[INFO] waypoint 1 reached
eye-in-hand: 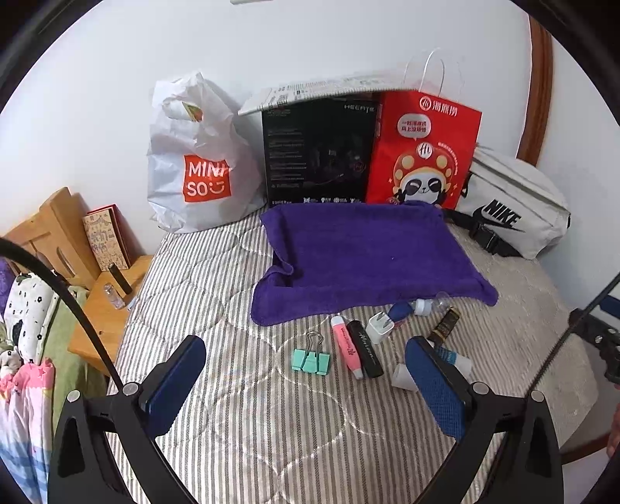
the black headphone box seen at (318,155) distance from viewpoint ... 415 mm
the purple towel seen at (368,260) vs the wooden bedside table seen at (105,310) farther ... the wooden bedside table
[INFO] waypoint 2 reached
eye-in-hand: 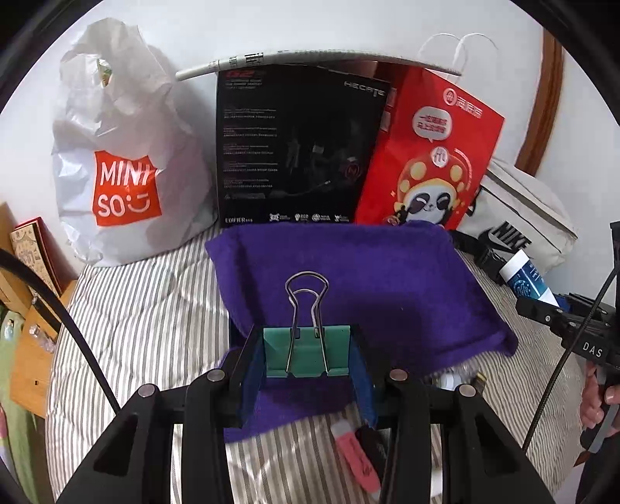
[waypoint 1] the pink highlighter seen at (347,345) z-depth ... 276 mm
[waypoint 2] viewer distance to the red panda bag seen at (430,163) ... 295 mm
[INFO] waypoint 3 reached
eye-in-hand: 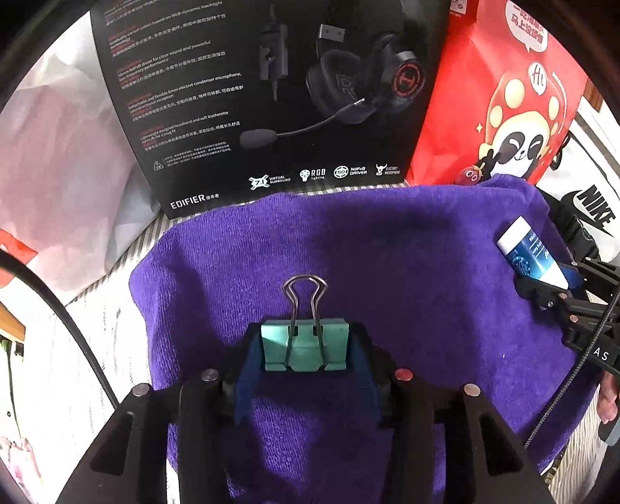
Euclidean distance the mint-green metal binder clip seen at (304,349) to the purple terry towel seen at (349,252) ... 65 mm
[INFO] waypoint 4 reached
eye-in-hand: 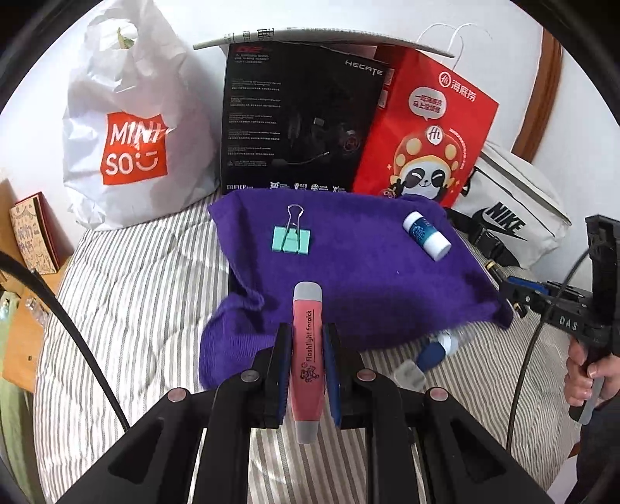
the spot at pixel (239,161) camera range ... 299 mm
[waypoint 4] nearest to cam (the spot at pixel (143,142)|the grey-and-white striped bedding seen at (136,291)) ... the spot at pixel (143,142)
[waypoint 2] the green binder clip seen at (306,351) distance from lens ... 108 mm
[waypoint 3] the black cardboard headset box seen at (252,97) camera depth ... 108 mm
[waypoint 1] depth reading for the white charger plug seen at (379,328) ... 274 mm
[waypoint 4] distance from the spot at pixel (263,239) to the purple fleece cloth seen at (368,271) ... 130 mm
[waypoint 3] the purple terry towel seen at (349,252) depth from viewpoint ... 144 mm
